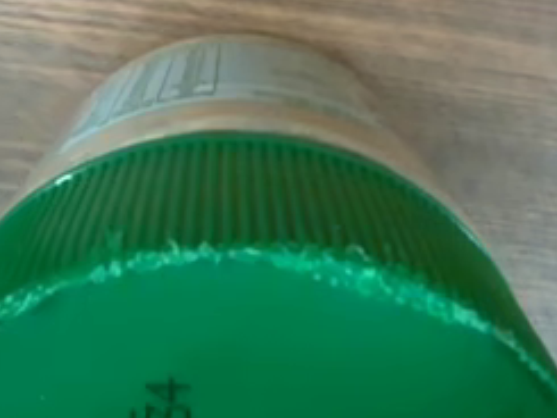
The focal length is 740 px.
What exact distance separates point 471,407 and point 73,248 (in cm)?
3.6

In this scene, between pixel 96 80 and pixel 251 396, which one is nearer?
pixel 251 396

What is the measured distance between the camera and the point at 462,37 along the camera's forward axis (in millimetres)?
131

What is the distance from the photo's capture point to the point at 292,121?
86 millimetres

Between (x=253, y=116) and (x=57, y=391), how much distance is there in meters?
0.039

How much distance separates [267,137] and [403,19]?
0.061 meters

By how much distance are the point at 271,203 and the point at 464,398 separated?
23mm

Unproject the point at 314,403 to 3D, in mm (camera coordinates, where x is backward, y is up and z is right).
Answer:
(-62, -16, 3)

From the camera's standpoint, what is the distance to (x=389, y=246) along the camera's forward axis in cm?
6.4

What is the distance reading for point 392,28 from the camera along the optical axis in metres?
0.130

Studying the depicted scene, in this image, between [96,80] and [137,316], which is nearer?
[137,316]

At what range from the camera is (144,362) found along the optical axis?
6.0 cm

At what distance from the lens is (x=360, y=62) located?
0.132m

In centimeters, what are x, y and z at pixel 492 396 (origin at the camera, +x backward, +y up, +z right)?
(-6.4, -1.5, 1.8)

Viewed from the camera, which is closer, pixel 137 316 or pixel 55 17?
pixel 137 316

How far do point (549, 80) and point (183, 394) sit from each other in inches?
3.94

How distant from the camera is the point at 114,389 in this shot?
0.201 feet

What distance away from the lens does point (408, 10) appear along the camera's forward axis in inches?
5.07

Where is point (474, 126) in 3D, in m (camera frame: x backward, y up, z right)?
(-0.137, 0.015, 0.036)

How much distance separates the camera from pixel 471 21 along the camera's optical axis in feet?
0.426
